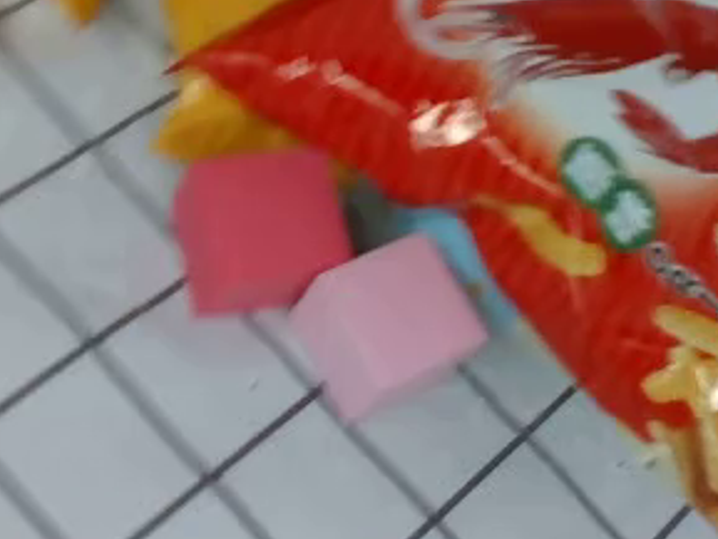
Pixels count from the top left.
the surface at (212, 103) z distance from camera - 42.4 cm
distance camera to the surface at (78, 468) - 40.2 cm
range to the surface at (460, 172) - 39.7 cm
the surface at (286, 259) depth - 40.3 cm
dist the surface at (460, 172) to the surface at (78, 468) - 12.6 cm
